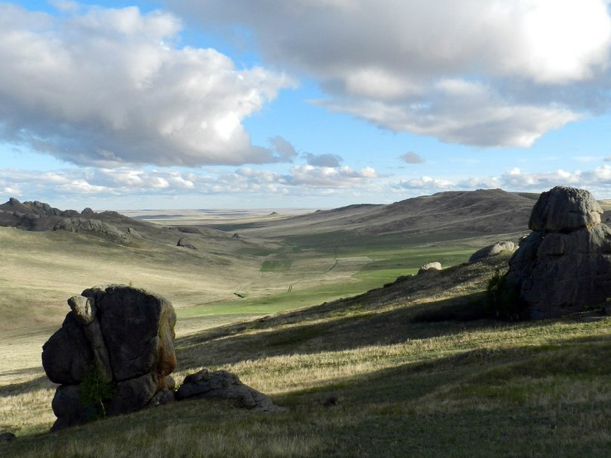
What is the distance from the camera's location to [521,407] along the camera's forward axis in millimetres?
21152

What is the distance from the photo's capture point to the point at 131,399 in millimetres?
30215

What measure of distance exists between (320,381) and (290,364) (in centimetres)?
880

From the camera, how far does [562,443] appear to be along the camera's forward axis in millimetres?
15445

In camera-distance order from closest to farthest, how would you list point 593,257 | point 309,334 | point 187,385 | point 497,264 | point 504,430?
point 504,430 < point 187,385 < point 593,257 < point 309,334 < point 497,264

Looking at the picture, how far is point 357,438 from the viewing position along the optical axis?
58.5 ft

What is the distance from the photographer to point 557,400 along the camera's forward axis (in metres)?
21.8

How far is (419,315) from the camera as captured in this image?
5524 centimetres

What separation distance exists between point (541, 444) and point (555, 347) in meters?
22.3

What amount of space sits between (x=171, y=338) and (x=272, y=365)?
13664 millimetres

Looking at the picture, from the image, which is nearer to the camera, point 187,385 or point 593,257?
point 187,385

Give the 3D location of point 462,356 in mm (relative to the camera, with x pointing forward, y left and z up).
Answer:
(36269, -10462, -8483)

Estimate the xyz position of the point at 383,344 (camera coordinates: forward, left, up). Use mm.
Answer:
(47389, -6767, -10096)

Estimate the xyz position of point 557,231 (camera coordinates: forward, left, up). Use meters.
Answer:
(51.33, -23.68, -0.26)

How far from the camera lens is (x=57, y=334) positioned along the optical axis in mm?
32264

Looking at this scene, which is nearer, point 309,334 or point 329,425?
point 329,425

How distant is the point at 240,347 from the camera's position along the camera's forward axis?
57107mm

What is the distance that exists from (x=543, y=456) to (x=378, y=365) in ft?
78.9

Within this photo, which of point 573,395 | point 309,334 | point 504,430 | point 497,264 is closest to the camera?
point 504,430

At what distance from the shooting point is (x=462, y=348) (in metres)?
40.5

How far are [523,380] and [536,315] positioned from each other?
24470 mm

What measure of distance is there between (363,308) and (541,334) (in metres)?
28.4

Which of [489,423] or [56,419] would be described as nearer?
[489,423]
